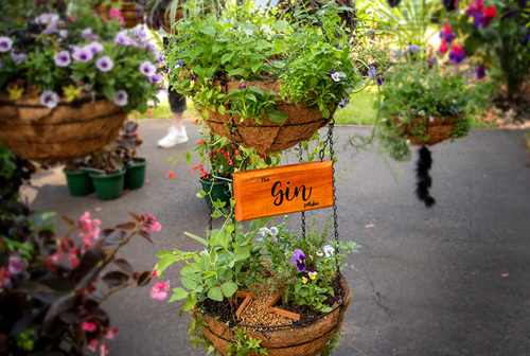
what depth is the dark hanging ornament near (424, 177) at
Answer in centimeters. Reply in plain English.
Along the camera's viewing axis, the dark hanging ornament near (424, 177) is 304 cm out.
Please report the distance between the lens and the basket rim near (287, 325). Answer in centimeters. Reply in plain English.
The basket rim near (287, 325) lies at roughly 162 cm from the camera.
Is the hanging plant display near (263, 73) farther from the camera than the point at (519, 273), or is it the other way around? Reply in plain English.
Comparing the hanging plant display near (263, 73) with the point at (519, 273), the object at greater depth is the point at (519, 273).
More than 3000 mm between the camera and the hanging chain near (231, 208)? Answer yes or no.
no
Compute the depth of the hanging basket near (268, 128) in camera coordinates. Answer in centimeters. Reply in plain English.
From the lens, the hanging basket near (268, 128) is about 153 cm away.
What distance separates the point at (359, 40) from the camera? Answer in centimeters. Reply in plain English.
The distance from the camera to the point at (359, 40) is 171 cm.
